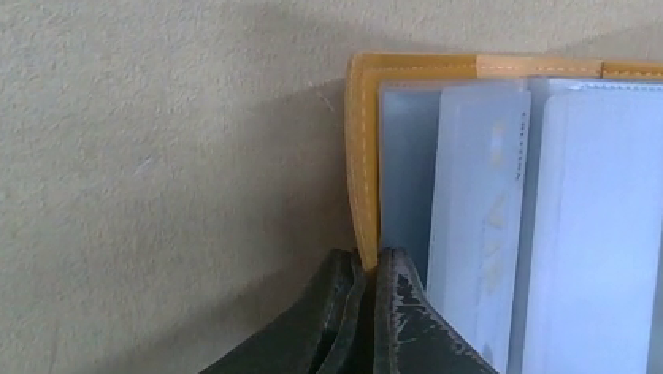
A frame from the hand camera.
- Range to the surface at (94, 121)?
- Estimated at 13.9 centimeters.
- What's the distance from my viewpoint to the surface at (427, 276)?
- I'd say 14.7 centimeters.
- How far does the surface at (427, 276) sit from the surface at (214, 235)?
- Close to 4.8 centimeters.
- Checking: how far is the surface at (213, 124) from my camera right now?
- Maybe 14.9 centimeters.
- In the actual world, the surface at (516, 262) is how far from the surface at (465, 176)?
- Close to 2.9 centimeters.
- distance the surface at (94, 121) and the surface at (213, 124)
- The distance is about 2.4 centimeters.
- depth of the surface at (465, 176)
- 14.3 centimeters from the camera.
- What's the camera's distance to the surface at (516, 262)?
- I'd estimate 15.8 centimeters.
